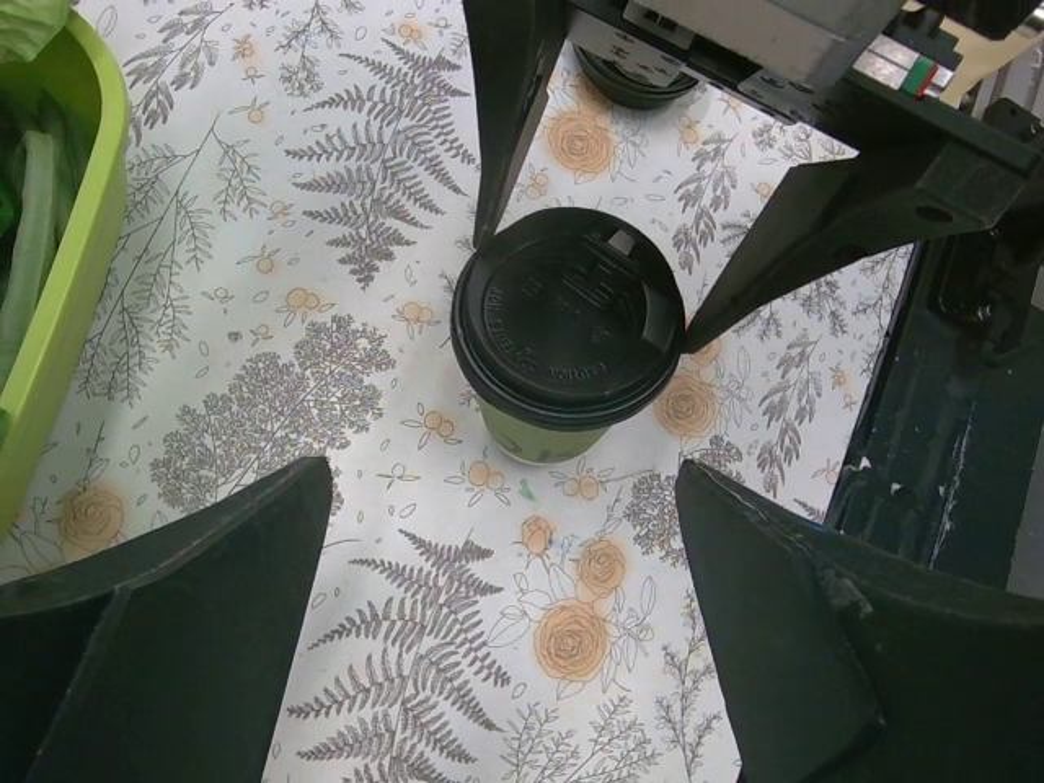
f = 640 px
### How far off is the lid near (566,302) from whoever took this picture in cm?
23.8 cm

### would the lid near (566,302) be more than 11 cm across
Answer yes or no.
no

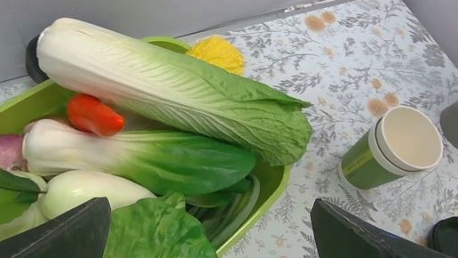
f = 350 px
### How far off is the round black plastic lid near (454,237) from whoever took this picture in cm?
51.7 cm

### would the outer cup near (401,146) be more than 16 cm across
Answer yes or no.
no

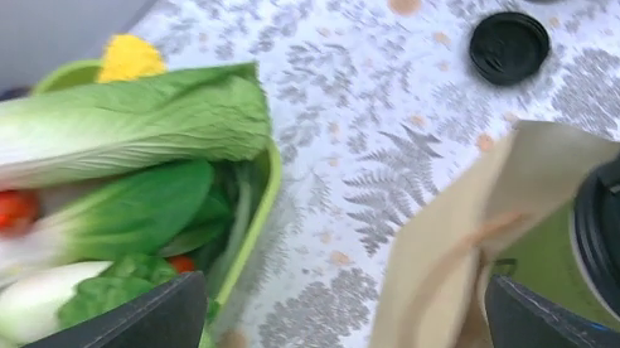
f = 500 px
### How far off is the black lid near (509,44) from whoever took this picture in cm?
57.8 cm

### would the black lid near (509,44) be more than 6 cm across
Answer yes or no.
yes

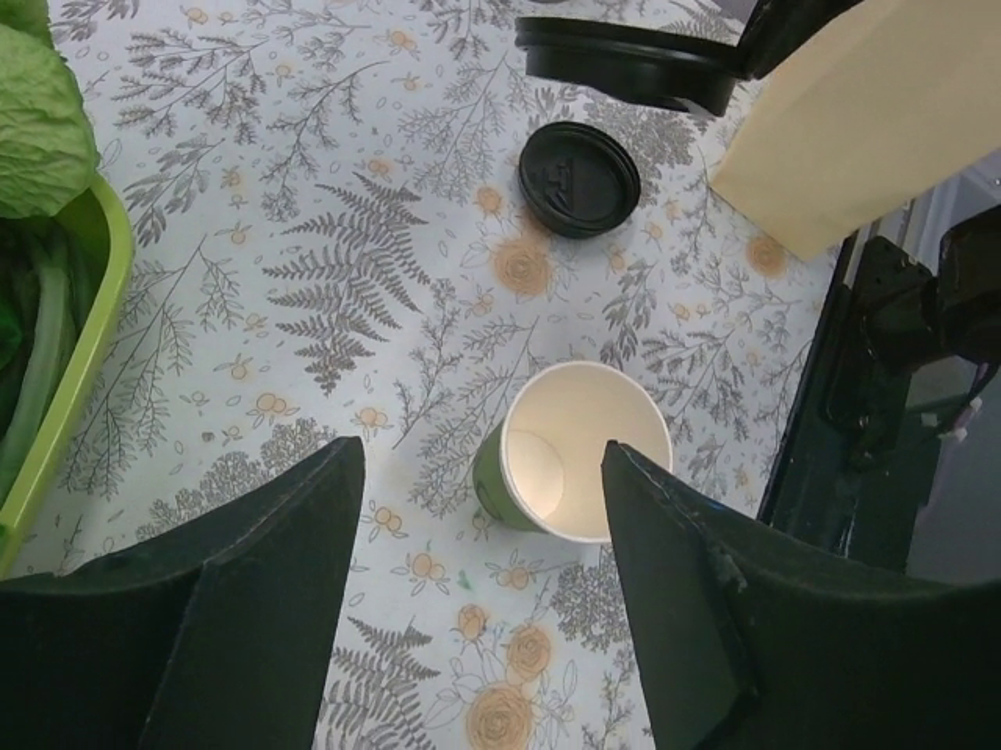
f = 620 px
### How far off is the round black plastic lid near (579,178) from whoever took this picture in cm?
45.2 cm

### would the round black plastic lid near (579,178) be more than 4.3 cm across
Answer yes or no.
yes

